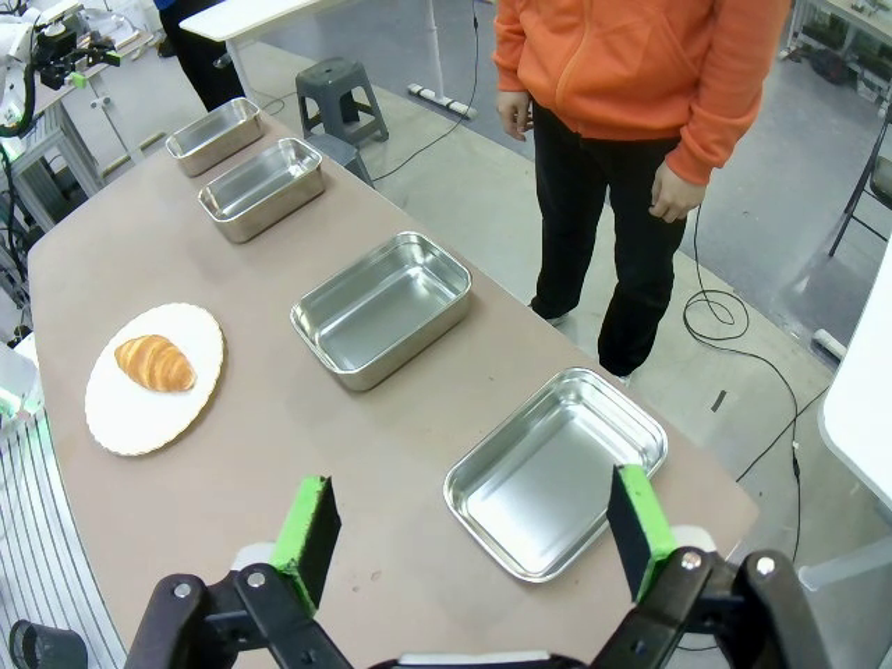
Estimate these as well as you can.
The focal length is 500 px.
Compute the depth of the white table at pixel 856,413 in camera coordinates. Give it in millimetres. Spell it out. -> Four hundred forty-two millimetres.
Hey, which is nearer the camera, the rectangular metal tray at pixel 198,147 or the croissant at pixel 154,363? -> The croissant.
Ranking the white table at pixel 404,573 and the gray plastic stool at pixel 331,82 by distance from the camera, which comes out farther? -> The gray plastic stool.
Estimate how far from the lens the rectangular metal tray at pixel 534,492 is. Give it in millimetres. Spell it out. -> Four hundred fifty-three millimetres.
